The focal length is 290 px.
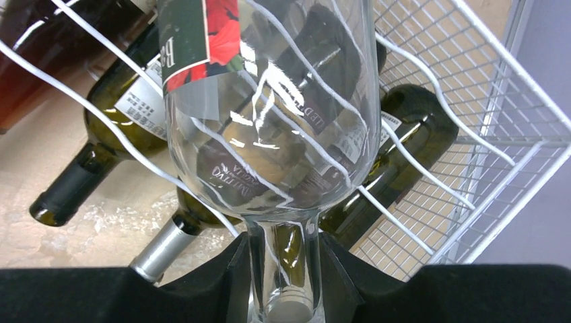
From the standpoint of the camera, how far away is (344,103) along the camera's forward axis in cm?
10.2

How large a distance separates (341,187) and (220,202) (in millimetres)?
44

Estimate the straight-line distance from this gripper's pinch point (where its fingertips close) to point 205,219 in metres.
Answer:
0.119

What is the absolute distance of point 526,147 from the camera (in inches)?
7.73

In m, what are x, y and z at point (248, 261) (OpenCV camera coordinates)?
(-0.016, 0.037, 0.112)

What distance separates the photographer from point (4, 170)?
0.916 feet

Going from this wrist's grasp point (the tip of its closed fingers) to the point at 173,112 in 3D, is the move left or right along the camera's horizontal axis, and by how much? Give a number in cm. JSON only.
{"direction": "left", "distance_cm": 4.0}

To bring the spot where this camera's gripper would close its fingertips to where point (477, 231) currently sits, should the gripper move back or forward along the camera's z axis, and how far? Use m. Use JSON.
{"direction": "forward", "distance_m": 0.036}

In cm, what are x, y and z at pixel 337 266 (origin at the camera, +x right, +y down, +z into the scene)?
(1.5, 3.2, 9.2)

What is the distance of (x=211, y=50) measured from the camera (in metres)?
0.094

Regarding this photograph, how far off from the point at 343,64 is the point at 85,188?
23.7cm

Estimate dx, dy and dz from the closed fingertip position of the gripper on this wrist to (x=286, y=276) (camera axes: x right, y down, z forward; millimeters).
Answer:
(1, 7, -33)

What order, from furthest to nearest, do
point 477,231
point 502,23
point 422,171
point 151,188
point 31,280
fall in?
point 502,23 → point 151,188 → point 422,171 → point 477,231 → point 31,280

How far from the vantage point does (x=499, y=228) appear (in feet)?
0.553

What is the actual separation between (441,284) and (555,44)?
1.367 ft

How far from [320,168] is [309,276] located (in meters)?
0.046

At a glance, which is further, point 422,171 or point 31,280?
point 422,171

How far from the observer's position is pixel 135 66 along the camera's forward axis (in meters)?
0.190

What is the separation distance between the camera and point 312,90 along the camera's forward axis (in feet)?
0.320

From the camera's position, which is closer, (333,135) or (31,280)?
(31,280)

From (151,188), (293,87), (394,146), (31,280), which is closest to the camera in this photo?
(31,280)

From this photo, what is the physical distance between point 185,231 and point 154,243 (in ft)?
0.100

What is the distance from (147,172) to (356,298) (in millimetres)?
278

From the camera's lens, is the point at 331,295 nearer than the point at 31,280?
No

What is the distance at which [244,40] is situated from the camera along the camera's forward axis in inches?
3.66

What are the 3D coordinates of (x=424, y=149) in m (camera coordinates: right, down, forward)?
(0.110, -0.013, 0.241)

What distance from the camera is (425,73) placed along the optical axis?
18.6cm
